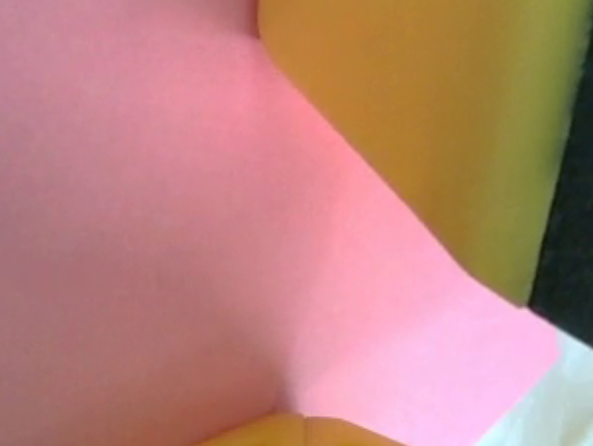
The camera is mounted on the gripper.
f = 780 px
(1) At what distance from the camera does the sheet at (75,187) appear?
Solution: roughly 7 centimeters
(2) At what distance from the camera does the spot at pixel (173,293) appear?
Solution: roughly 8 centimeters
(3) At what distance from the camera does the spot at pixel (262,2) appear?
Solution: roughly 8 centimeters
